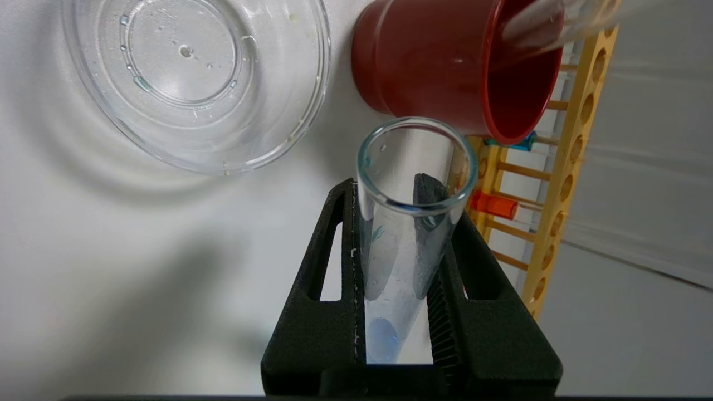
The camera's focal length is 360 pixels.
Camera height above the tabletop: 6.6 inches
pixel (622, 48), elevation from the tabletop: 2.1 inches
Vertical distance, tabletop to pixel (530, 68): 3.1 inches
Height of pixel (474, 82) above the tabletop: 3.4 inches
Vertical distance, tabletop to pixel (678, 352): 7.4 inches
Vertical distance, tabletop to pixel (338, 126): 0.0 inches
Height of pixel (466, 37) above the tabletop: 3.1 inches
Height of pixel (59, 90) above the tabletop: 0.0 inches
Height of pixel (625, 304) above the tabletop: 5.2 inches
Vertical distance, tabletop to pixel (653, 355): 6.7 inches
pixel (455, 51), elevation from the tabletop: 2.9 inches
